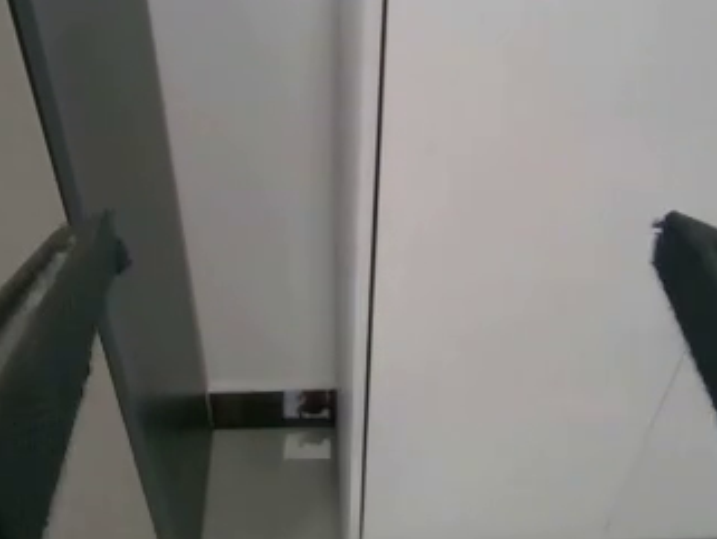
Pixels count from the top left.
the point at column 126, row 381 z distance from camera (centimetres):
43.2
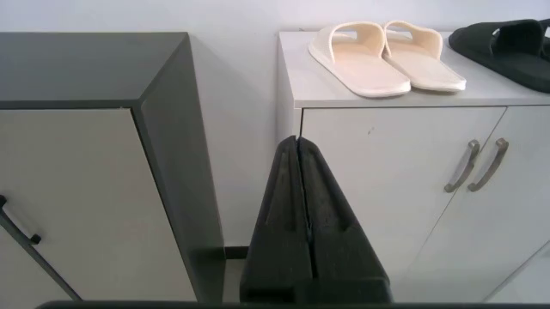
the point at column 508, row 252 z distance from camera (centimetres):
43.1
